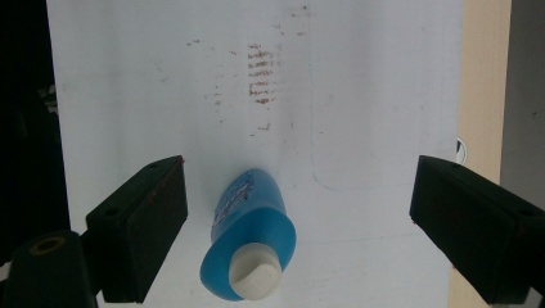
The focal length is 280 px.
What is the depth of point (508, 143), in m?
1.194
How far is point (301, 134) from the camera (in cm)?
35.6
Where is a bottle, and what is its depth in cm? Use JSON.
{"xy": [251, 252], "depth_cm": 16.8}
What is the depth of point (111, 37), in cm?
32.1
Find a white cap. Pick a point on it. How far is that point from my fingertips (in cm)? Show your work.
Where the fingertips would meet: pixel (294, 170), depth ≈ 11.2 cm
White cap: pixel (255, 270), depth ≈ 16.0 cm
Forward = object depth - fingertip depth = 16.0 - 11.2 = 4.8 cm
Right of the fingertips ≈ -1.9 cm
Down from the fingertips ≈ 6.0 cm
Distance = sqrt(forward^2 + right^2 + down^2) = sqrt(4.8^2 + (-1.9)^2 + 6.0^2) = 7.9 cm
